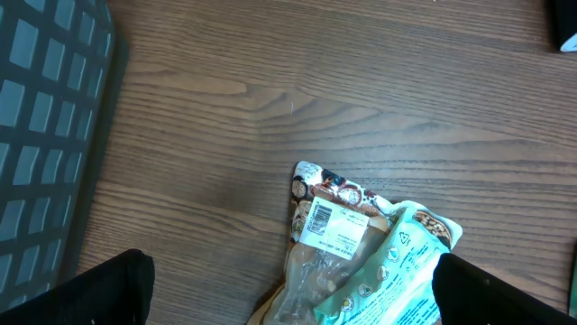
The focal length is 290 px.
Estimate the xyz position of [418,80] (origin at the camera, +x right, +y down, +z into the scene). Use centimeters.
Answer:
(12.3, -7.9, 28.0)

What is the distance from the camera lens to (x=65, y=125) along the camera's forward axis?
215mm

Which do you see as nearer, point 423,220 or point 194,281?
point 423,220

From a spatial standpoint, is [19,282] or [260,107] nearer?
[19,282]

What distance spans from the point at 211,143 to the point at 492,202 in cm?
27.0

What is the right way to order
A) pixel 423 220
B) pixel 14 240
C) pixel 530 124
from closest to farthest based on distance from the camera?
pixel 14 240 < pixel 423 220 < pixel 530 124

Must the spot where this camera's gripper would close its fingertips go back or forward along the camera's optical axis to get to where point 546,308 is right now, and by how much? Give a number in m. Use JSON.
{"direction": "back", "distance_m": 0.034}

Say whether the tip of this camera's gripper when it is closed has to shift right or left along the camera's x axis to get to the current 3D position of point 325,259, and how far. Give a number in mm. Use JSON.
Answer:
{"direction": "right", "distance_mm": 30}

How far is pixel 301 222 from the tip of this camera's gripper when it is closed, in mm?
149

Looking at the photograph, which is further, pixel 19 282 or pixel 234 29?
pixel 234 29

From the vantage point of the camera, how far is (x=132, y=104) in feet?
0.95

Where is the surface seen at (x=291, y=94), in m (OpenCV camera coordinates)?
(0.001, -0.067, 0.284)

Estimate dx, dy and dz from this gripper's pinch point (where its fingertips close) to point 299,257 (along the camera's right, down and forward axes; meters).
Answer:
(0.009, 0.043, 0.145)

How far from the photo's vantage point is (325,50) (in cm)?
28.6

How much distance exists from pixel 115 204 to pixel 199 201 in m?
0.08

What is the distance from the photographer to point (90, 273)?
0.243 ft

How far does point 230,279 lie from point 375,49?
26.1cm

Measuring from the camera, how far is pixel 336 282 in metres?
0.24

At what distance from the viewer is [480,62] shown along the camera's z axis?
278 mm

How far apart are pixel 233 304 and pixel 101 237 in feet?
0.48

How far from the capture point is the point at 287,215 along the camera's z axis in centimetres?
27.6

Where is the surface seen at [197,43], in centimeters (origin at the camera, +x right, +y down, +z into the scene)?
(-9.2, -12.0, 29.2)

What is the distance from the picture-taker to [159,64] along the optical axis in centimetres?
29.2

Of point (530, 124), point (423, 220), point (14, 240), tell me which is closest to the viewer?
point (14, 240)

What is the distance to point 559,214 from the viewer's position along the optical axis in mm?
265

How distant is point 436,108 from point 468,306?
0.777 feet

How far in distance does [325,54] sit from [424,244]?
19.3cm
